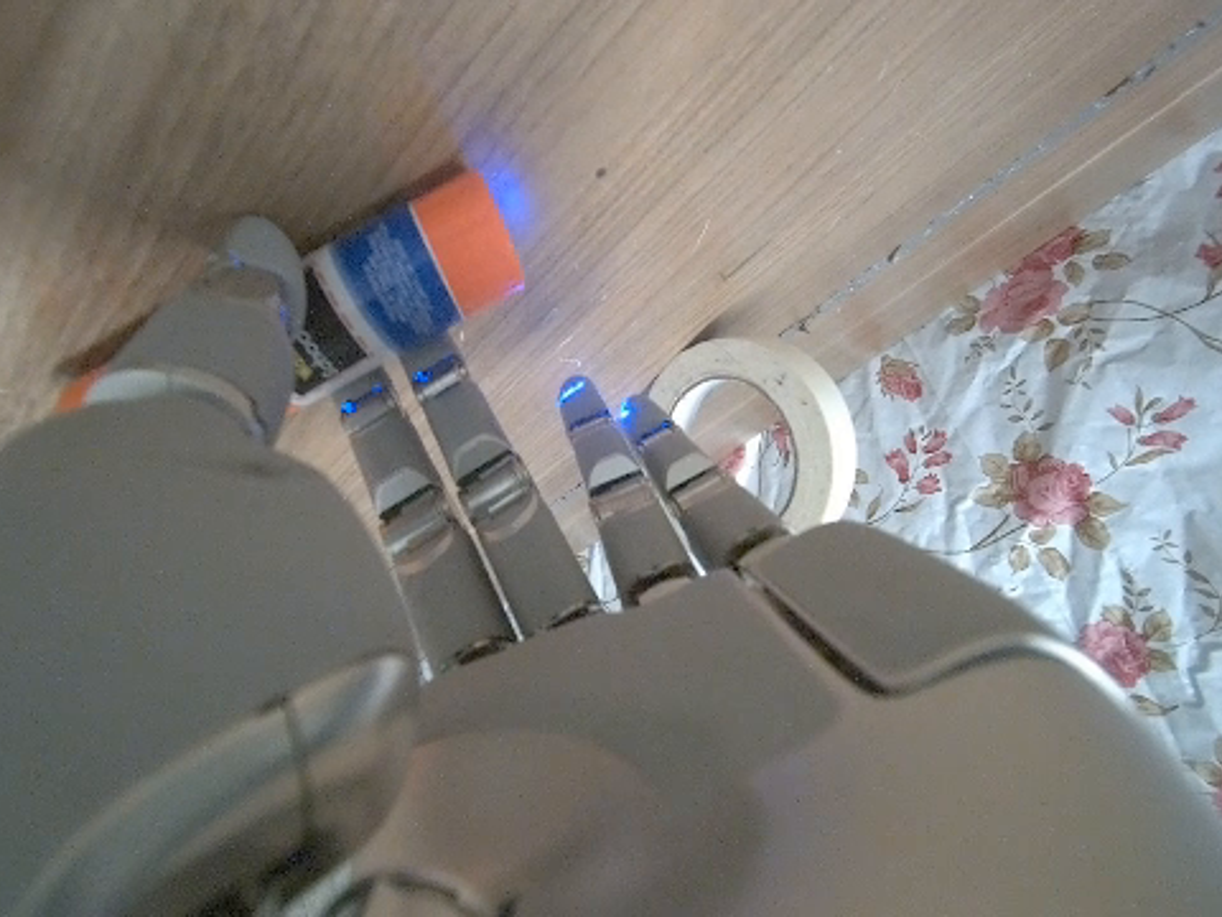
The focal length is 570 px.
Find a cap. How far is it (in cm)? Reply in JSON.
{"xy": [459, 217], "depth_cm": 11.8}
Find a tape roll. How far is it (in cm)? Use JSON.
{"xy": [765, 365], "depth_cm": 26.8}
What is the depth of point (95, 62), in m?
0.087
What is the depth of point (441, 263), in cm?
11.9
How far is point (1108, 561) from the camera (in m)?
0.455
